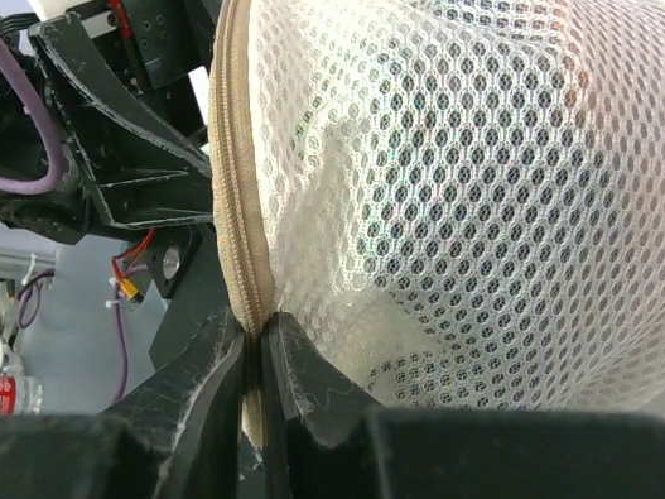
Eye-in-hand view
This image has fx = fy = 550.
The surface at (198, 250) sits 45cm from the camera.
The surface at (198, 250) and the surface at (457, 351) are 33cm apart.
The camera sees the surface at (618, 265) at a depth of 15cm.
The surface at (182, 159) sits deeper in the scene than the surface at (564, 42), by 10cm.
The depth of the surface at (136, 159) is 25cm.
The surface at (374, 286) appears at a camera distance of 13cm.
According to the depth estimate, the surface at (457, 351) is 15cm from the camera.
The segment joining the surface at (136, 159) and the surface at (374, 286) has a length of 16cm.
